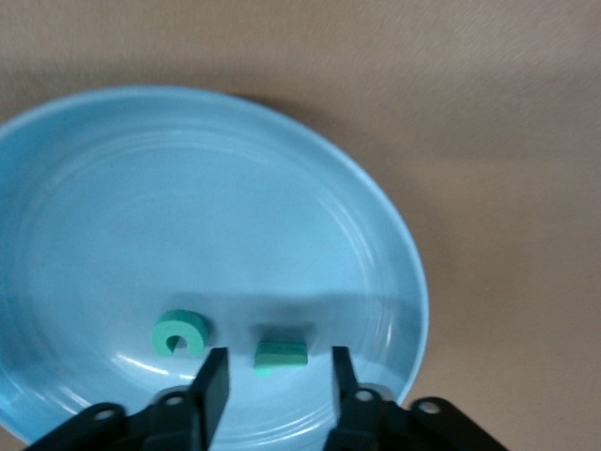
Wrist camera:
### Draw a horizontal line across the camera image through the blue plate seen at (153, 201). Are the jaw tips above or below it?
Below

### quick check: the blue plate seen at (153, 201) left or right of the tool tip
Left

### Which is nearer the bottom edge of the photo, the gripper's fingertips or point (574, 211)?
The gripper's fingertips

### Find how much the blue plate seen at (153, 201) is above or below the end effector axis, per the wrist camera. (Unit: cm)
Up by 7.5cm

